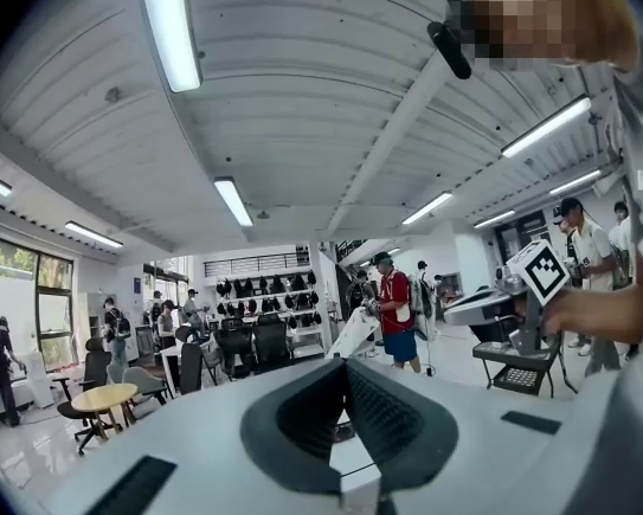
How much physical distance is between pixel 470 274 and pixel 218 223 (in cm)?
611.9

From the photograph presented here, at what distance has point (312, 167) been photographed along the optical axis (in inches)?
87.71

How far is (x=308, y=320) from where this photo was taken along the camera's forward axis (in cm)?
339.8

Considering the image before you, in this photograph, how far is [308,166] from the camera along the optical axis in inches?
86.61

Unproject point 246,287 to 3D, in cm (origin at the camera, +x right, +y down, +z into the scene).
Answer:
(-145.5, 55.6, 335.7)

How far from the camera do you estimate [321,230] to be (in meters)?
4.399

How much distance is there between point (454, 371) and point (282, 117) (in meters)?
3.656

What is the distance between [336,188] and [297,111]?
1451mm

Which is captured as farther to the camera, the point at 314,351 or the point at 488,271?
the point at 488,271

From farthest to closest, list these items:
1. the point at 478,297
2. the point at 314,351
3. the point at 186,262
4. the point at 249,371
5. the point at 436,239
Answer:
the point at 186,262
the point at 436,239
the point at 314,351
the point at 249,371
the point at 478,297

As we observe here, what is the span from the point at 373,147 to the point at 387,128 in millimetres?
328

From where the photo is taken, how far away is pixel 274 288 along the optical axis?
11.425 feet

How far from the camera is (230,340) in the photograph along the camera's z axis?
2.125 m

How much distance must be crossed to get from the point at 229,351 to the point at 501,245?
7.536 meters

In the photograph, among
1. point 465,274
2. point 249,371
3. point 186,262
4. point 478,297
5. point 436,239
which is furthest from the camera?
point 186,262

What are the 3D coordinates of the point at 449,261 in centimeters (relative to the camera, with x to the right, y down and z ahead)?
(347.0, 4.3, 417.9)

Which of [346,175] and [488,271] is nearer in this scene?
[346,175]

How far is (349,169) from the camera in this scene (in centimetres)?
234.3

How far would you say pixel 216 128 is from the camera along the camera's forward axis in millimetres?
1401

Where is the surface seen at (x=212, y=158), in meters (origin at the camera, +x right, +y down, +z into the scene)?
(-1.216, -1.111, 1.745)

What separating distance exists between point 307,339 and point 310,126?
13.080 ft

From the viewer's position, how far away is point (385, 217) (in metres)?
4.063

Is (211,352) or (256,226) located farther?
(256,226)
